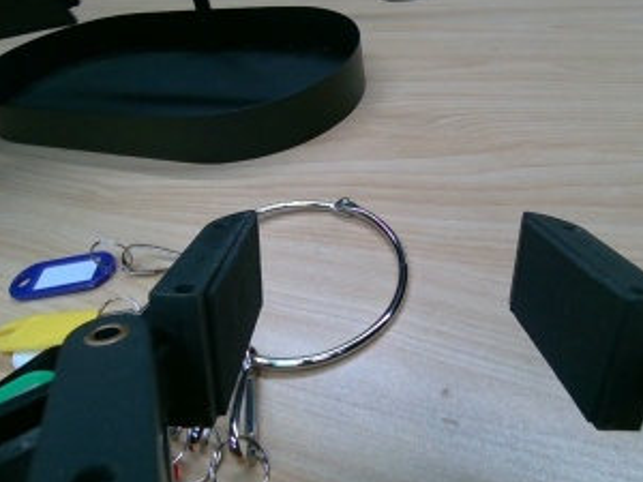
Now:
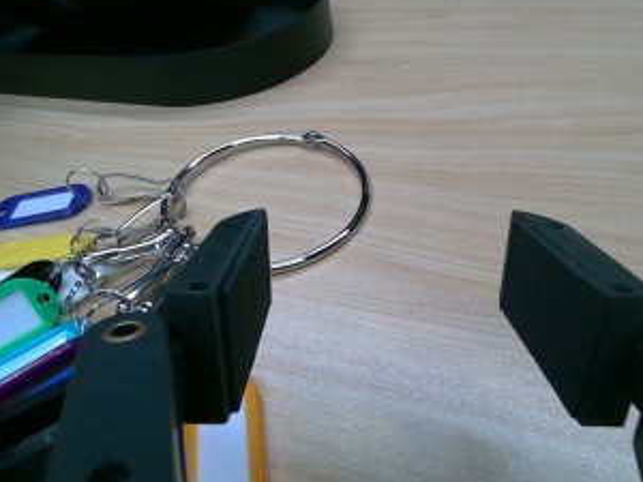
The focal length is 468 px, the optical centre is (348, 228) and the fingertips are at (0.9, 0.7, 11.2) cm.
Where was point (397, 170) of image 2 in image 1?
[437, 245]
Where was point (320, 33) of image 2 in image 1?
[352, 86]
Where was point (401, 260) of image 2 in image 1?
[443, 357]
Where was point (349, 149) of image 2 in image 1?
[384, 219]
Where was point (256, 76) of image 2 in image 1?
[286, 131]
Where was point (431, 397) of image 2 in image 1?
out of view
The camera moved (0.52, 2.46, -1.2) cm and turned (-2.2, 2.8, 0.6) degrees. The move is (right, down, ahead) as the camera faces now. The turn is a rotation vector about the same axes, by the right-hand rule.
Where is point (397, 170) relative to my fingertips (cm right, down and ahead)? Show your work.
Same point in image 1: (437, 245)
Lens distortion: small
Without the rotation = (437, 245) rotated by (2.2, -2.8, -0.6) degrees = (414, 226)
Disparity in y = 226 − 170 = 56 px
Pixels from centre = 226 − 228 = -2 px
Depth = (focal length × move down − pixels from centre × move ahead) ÷ disparity = (468 × 2.46 − (-2) × (-1.2)) ÷ 56 = (1151.28 − 2.4) ÷ 56 = 1148.88 ÷ 56 = 20.5 cm
Right of the camera = (x − centre x) × depth ÷ focal length = (397 − 348) × 20.5 ÷ 468 = 2.1 cm
Down from the camera = (y − centre y) × depth ÷ focal length = (170 − 228) × 20.5 ÷ 468 = -2.5 cm
Offset = (right, down, depth) − fingertips = (2.1, -2.5, 20.5) − (0.9, 0.7, 11.2) = (1.2, -3.2, 9.3) cm
Would closing now pinch that exact spot? no
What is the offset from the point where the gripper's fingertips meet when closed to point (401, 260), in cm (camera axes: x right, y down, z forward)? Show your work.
Same point in image 1: (443, 357)
Lens distortion: small
Without the rotation = (443, 357) rotated by (2.2, -2.8, -0.6) degrees = (420, 336)
Disparity in y = 336 − 260 = 76 px
Pixels from centre = 336 − 228 = 108 px
Depth = (focal length × move down − pixels from centre × move ahead) ÷ disparity = (468 × 2.46 − 108 × (-1.2)) ÷ 76 = (1151.28 − (-129.6)) ÷ 76 = 1280.88 ÷ 76 = 16.9 cm
Right of the camera = (x − centre x) × depth ÷ focal length = (401 − 348) × 16.9 ÷ 468 = 1.9 cm
Down from the camera = (y − centre y) × depth ÷ focal length = (260 − 228) × 16.9 ÷ 468 = 1.2 cm
Offset = (right, down, depth) − fingertips = (1.9, 1.2, 16.9) − (0.9, 0.7, 11.2) = (1.0, 0.5, 5.7) cm
Would closing now pinch that exact spot? no
